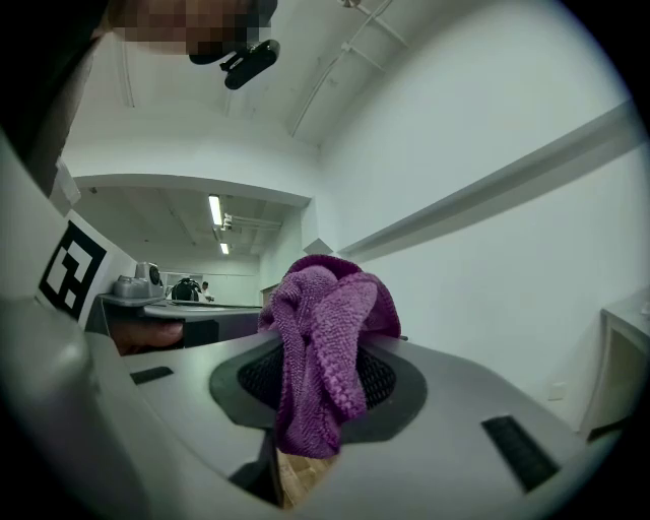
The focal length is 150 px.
For the log: distance between the point at x=365, y=228 and the point at x=361, y=184? Measure in feet.
1.4

what's the gap in depth from the point at x=441, y=285 to the point at x=338, y=181
Measure in feet.
2.5

Looking at this photo, is the point at x=290, y=250 farther from the camera than the point at x=365, y=228?
Yes

Determine the distance from the point at x=338, y=181 to the point at x=290, y=250. Measure in feet.
5.6

Depth-wise, the point at x=270, y=177 or the point at x=361, y=184: which comes first?
point at x=361, y=184

What is the depth value of the point at x=376, y=173? Measure in feet.
3.7

Please compute the straight-line distance between the point at x=441, y=285 and the point at x=376, y=173. Measure in feet.
3.2

